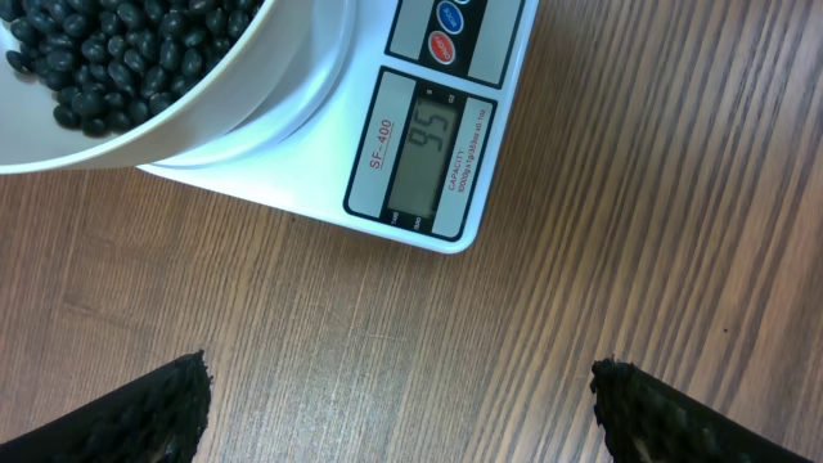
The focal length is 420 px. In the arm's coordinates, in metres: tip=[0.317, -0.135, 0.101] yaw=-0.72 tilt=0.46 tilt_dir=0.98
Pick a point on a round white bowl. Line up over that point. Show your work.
Round white bowl: pixel (41, 147)
Where the gripper would land: (425, 300)
Error right in the image ≈ -0.136 m
Error up in the image ≈ 0.063 m
Image right, in the arm's axes = (cos(yaw), sin(yaw)) = (cos(-0.72), sin(-0.72)) = (0.752, -0.659)
Image up, in the arm's axes = (-sin(yaw), cos(yaw)) = (0.659, 0.752)
Move = error right × image right + error up × image up = -0.136 × (0.752, -0.659) + 0.063 × (0.659, 0.752) = (-0.061, 0.137) m
New position = tip + move = (0.317, -0.135) + (-0.061, 0.137) = (0.256, 0.002) m
Distance to move = √((-0.061)² + 0.137²) = 0.150 m
Lined up already (within 0.02 m)? 0.150 ≥ 0.02, so no
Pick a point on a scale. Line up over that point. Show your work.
Scale: pixel (364, 149)
Where the gripper would land: (425, 300)
Error right in the image ≈ -0.027 m
Error up in the image ≈ 0.071 m
Image right, in the arm's axes = (cos(yaw), sin(yaw)) = (cos(-0.72), sin(-0.72)) = (0.752, -0.659)
Image up, in the arm's axes = (-sin(yaw), cos(yaw)) = (0.659, 0.752)
Move = error right × image right + error up × image up = -0.027 × (0.752, -0.659) + 0.071 × (0.659, 0.752) = (0.026, 0.071) m
New position = tip + move = (0.317, -0.135) + (0.026, 0.071) = (0.343, -0.064) m
Distance to move = √(0.026² + 0.071²) = 0.076 m
Lined up already (within 0.02 m)? 0.076 ≥ 0.02, so no
